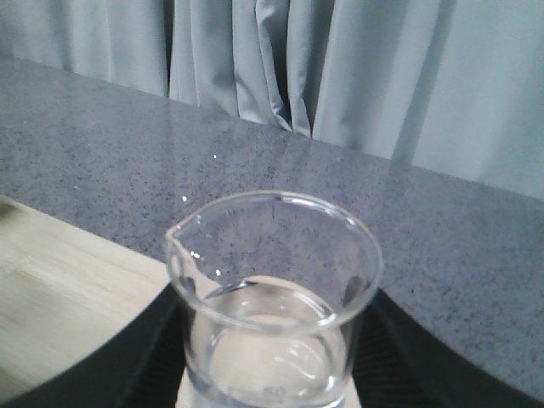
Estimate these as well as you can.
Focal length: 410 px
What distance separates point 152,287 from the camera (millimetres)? Approximately 239 mm.
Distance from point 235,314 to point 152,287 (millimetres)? I get 126 mm.
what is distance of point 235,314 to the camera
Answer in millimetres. The depth is 128 mm.
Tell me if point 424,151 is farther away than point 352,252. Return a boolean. True
